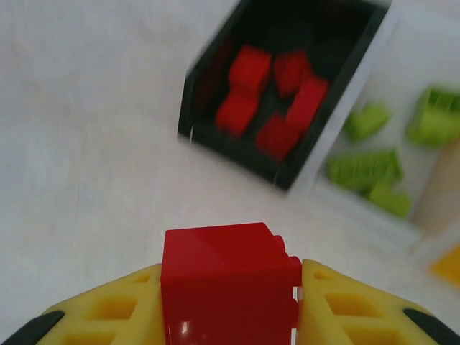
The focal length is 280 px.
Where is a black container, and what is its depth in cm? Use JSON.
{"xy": [284, 93], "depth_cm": 29.8}
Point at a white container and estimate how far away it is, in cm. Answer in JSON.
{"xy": [388, 135], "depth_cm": 28.3}
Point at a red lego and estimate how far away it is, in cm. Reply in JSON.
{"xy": [225, 277], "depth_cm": 7.6}
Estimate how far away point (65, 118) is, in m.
0.333
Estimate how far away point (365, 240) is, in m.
0.262
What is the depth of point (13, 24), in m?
0.381
